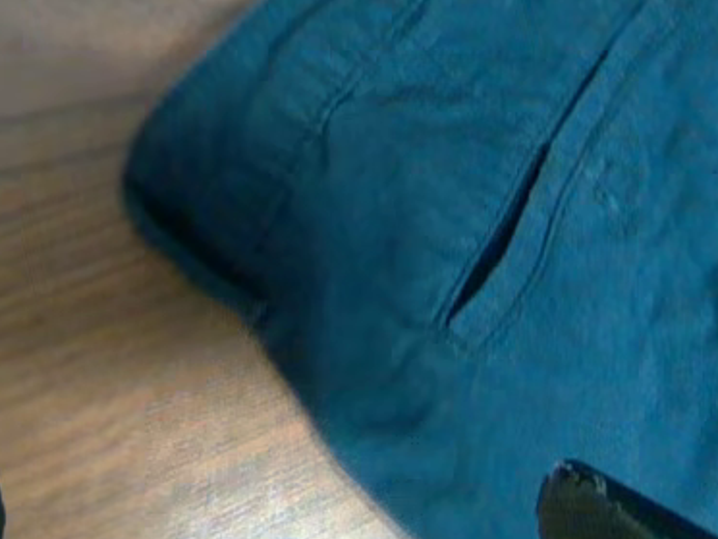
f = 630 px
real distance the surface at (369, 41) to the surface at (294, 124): 3.8 cm
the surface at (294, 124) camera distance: 18.7 cm
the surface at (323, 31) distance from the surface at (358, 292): 8.2 cm
